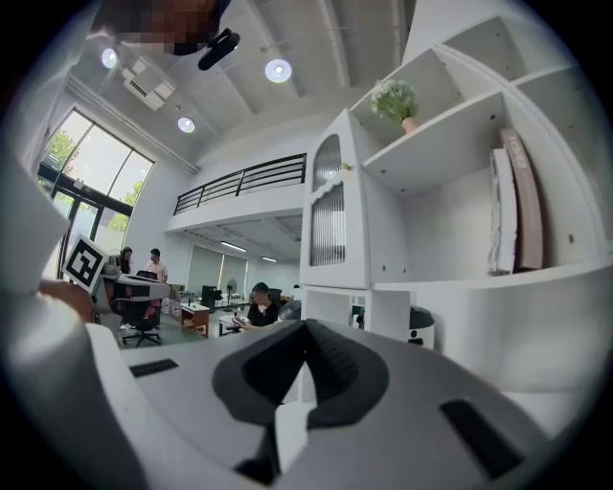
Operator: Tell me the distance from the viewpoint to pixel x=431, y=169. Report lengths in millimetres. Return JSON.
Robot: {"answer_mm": 302}
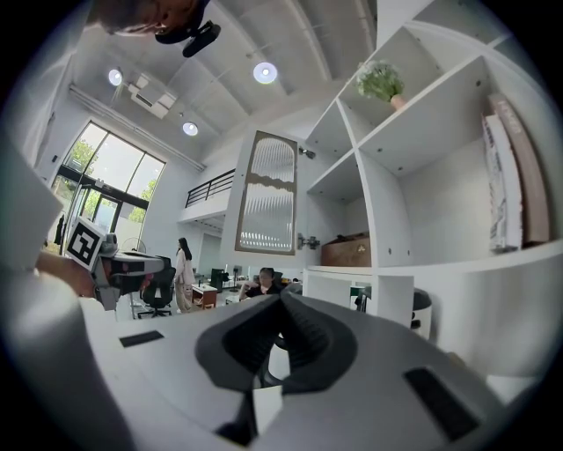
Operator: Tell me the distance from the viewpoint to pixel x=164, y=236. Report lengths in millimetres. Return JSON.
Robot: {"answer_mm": 3678}
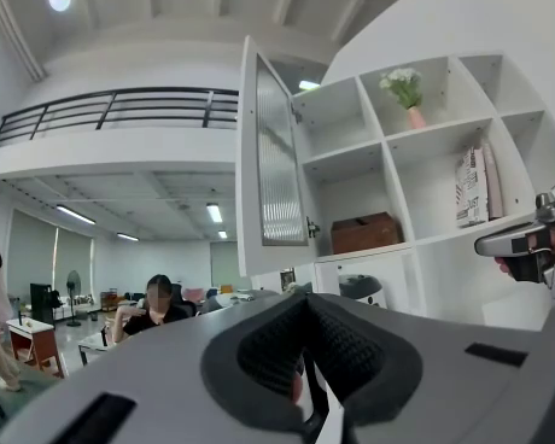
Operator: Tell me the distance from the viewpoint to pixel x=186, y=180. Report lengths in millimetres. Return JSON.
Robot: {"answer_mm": 2684}
